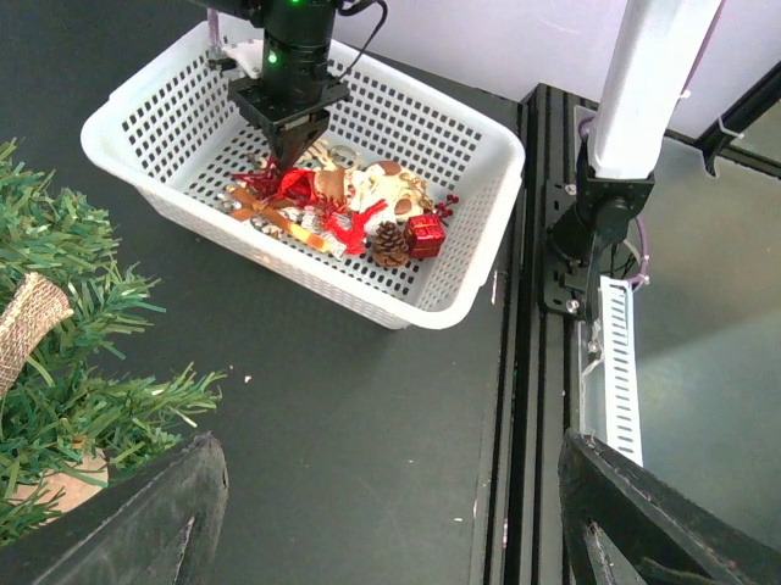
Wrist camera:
<question>Compute the lateral displacement of the pinecone from the center of the fingertips. No need to be exact.</question>
<answer>left: 1 centimetre</answer>
<question>how far is the burlap ribbon off the gripper centerline, left or right?
A: left: 12 centimetres
B: right: 12 centimetres</question>
<answer>A: left: 12 centimetres</answer>
<question>Does the direction the gripper faces take it within 4.8 centimetres of the ornaments?
A: Yes
B: No</question>
<answer>B: No</answer>
<question>Does the end effector need a leftward or rightward shift to align with the red gift box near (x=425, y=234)?
A: left
B: right</question>
<answer>B: right</answer>
<question>How far does the hand need to go straight ahead to be even with the ornaments?
A: 42 centimetres
B: 22 centimetres</question>
<answer>A: 42 centimetres</answer>
